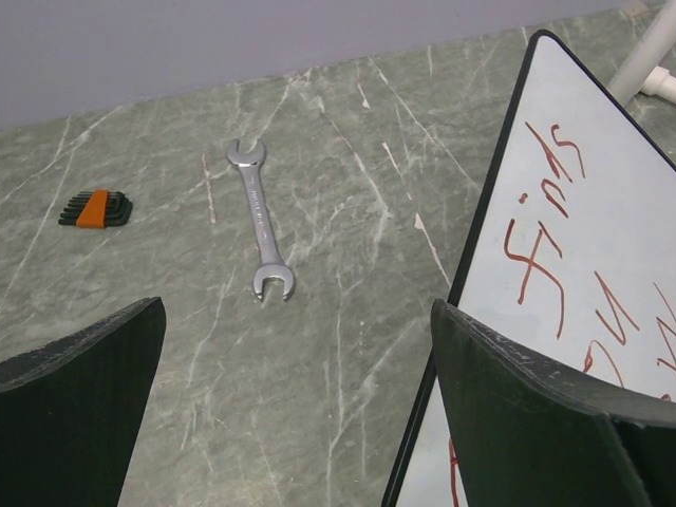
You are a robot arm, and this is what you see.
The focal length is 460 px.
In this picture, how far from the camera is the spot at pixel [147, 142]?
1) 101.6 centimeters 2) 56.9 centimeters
2

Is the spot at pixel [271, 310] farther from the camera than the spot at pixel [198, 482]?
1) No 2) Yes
2

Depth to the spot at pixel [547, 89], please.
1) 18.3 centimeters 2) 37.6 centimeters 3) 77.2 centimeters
2

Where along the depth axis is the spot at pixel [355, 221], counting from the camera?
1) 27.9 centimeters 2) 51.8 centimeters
2

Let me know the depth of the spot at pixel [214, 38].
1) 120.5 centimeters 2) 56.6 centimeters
2

